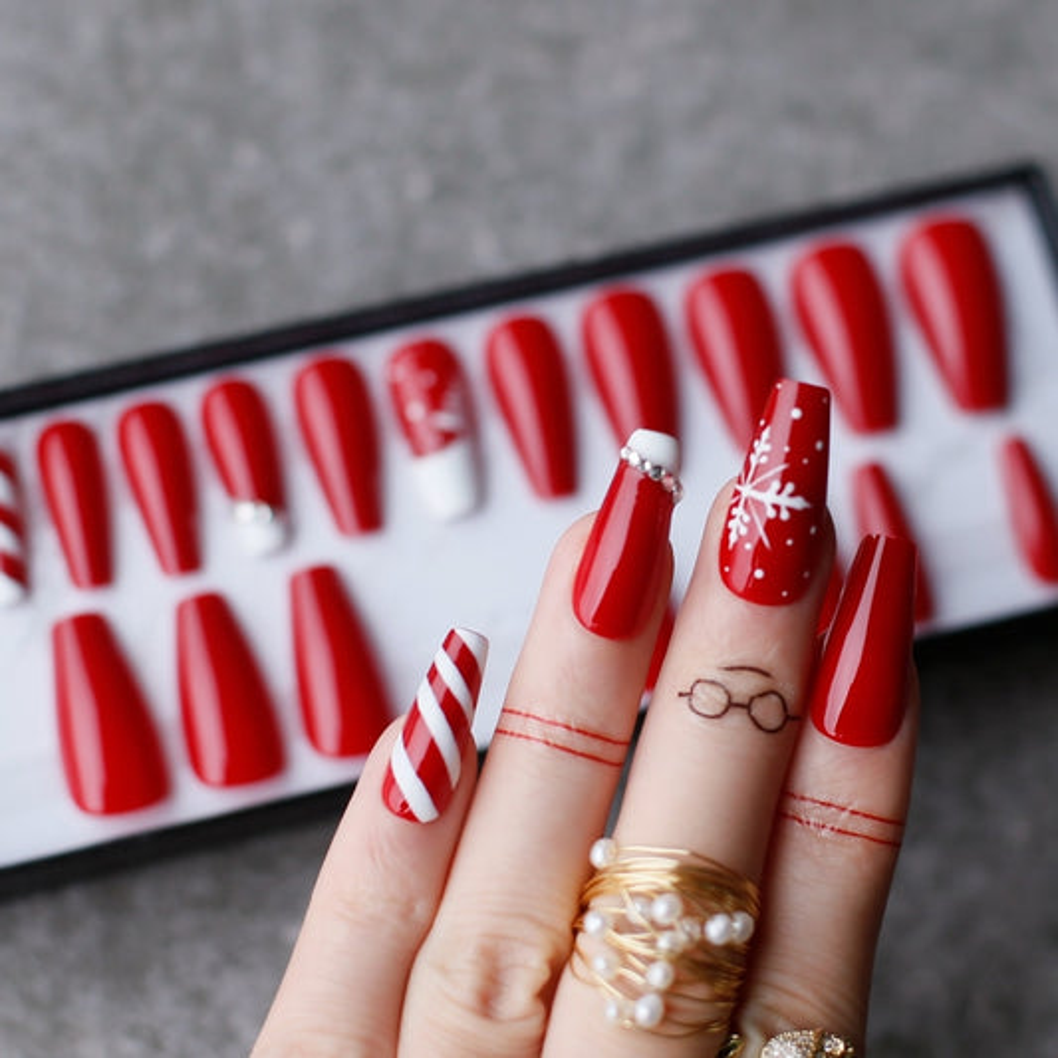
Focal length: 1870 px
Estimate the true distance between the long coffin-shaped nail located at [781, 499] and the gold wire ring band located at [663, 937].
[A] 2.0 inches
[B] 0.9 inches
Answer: [A] 2.0 inches
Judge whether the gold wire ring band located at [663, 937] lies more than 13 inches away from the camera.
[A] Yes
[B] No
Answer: [B] No
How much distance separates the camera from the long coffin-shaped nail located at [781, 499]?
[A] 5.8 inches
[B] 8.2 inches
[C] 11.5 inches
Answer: [B] 8.2 inches
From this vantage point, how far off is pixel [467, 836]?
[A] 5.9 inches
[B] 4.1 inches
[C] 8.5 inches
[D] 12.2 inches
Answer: [C] 8.5 inches
